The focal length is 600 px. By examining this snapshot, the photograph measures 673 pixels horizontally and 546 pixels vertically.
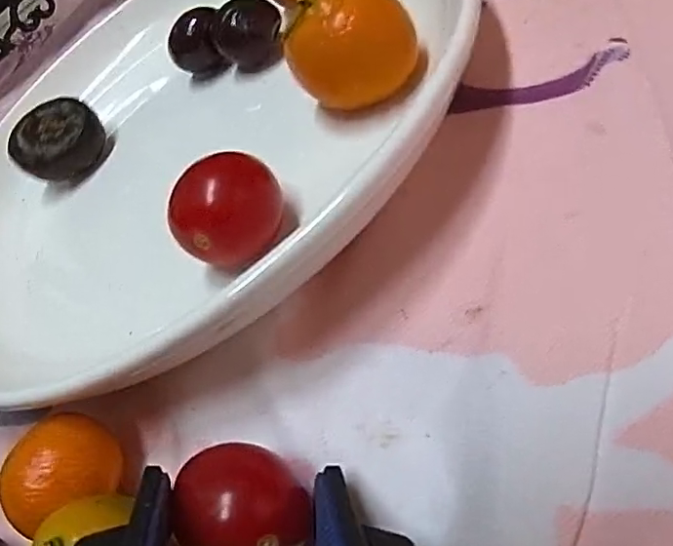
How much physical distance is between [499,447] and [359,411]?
0.035 metres

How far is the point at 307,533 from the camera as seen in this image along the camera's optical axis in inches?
4.44

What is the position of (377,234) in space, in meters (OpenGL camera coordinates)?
(0.011, 0.010, -0.162)

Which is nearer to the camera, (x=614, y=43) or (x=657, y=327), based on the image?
(x=657, y=327)

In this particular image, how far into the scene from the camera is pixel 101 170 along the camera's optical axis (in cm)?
25.2

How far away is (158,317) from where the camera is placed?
17.4cm

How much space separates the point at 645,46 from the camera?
152 millimetres

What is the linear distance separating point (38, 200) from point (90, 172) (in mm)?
35

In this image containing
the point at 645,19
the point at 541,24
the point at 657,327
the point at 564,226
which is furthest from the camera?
the point at 541,24

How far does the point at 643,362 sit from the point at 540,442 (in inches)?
1.04

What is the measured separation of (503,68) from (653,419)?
0.384ft

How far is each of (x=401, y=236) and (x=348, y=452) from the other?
0.059 meters

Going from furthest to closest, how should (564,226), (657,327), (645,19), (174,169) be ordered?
(174,169) → (645,19) → (564,226) → (657,327)

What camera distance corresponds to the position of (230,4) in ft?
0.728

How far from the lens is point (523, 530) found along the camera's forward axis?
10.1 centimetres

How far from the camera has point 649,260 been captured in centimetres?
11.9

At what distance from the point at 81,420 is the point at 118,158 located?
0.144 metres

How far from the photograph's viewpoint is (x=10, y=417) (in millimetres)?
196

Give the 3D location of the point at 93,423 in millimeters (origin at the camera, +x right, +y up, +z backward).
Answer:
(-62, -38, -142)

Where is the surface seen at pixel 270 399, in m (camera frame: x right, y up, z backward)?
(-0.016, -0.031, -0.147)

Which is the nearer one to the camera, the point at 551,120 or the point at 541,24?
the point at 551,120

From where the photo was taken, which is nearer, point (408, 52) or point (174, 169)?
point (408, 52)

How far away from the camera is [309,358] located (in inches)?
5.86
